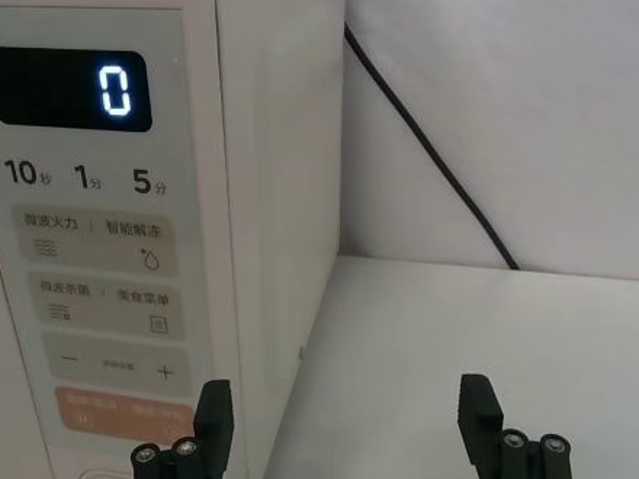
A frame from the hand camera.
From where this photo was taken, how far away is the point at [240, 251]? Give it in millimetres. The point at [240, 251] sits about 216 millimetres away.
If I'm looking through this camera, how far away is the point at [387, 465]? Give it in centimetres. Its depth is about 32.2 centimetres.
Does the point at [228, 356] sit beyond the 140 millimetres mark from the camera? yes
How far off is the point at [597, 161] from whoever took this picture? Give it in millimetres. The camera is 442 millimetres from the point at [597, 161].
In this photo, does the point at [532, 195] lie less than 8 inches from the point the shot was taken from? no
